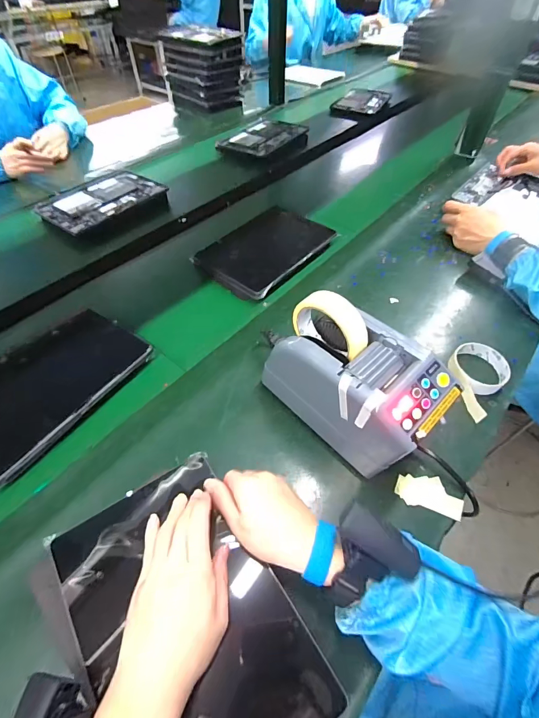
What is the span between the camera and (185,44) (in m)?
1.17

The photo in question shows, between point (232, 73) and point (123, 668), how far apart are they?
5.159ft

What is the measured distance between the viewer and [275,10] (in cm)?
109.5

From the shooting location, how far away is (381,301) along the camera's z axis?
655 millimetres

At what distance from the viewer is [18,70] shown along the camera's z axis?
102.9cm

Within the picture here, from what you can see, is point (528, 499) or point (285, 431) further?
point (528, 499)

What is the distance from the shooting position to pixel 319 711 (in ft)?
0.92

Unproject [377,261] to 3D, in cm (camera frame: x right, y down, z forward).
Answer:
(21.8, -19.6, 71.7)

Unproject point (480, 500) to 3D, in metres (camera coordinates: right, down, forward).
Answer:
(0.667, 0.449, 1.128)

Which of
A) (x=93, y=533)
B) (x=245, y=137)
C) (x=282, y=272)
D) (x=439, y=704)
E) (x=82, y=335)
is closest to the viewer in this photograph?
(x=93, y=533)

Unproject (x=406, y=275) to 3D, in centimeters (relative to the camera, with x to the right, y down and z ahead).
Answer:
(26.9, -16.3, 69.8)

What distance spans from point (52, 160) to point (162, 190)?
35.3cm

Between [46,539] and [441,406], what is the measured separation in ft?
1.37

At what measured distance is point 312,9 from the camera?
1800 mm

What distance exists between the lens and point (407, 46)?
1.73m

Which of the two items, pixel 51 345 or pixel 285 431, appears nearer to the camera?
pixel 285 431

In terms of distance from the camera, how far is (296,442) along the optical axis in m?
0.48

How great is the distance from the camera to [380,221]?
0.81 m

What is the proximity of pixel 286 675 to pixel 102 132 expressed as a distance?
1.67 meters

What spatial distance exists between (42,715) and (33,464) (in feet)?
0.87

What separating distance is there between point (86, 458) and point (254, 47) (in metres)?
2.11

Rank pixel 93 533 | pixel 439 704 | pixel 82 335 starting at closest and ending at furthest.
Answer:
pixel 93 533 → pixel 439 704 → pixel 82 335

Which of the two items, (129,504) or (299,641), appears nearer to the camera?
(299,641)
